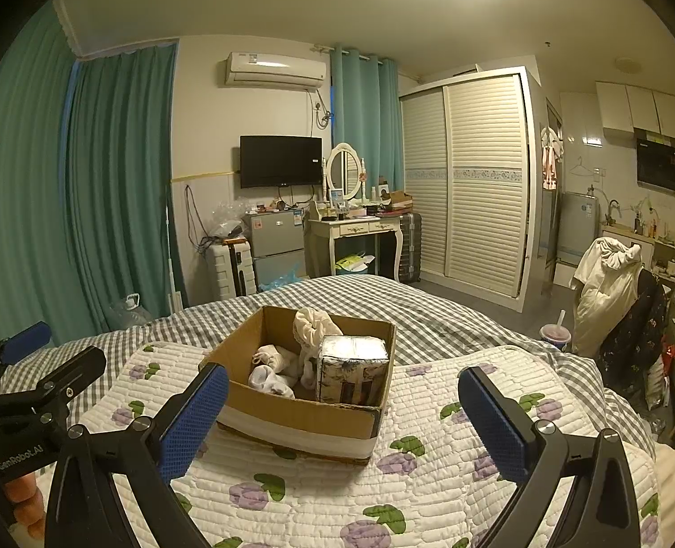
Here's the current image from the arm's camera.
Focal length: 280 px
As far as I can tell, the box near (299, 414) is 25.0 centimeters from the camera.
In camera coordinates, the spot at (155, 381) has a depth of 36.7 centimeters.
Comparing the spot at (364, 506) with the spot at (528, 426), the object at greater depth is the spot at (364, 506).
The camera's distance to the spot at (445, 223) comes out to 244.5 centimeters.
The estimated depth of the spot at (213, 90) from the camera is 169.6 centimeters.
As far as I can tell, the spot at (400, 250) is 248.1 centimeters from the camera.
